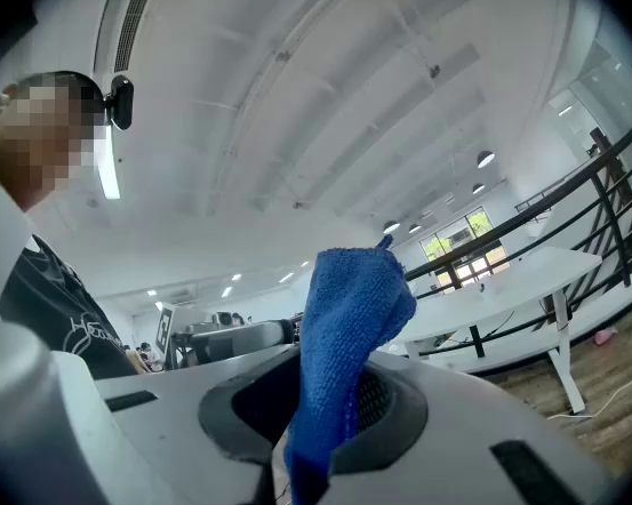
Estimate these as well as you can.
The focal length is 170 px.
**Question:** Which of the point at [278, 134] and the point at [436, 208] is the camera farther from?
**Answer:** the point at [436, 208]

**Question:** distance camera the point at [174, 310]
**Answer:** 0.17 m

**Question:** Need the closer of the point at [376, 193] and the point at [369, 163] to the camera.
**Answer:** the point at [369, 163]

